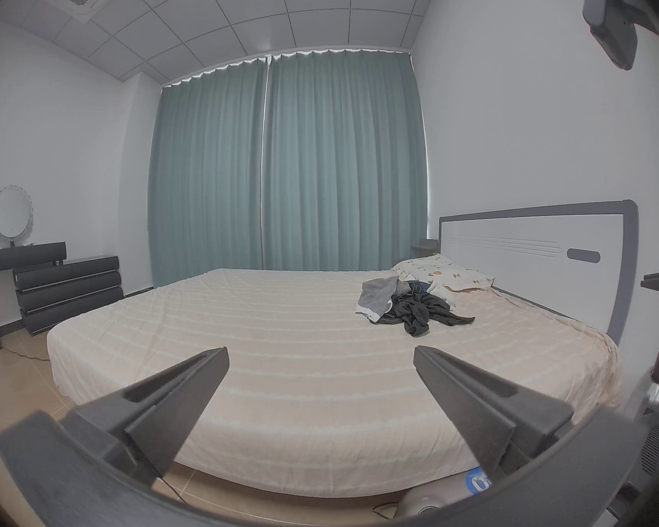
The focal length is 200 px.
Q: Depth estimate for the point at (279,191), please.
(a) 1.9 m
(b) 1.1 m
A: a
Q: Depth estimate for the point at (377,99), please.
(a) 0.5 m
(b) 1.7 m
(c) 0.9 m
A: b
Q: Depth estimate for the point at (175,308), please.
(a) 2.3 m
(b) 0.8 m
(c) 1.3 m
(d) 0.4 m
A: b
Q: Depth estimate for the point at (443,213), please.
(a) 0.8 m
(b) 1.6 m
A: b
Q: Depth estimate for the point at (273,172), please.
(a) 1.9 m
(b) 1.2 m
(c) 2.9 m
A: a
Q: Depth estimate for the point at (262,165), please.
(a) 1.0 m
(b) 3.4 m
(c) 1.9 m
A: c
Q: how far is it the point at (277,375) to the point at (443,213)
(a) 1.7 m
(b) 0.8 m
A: a
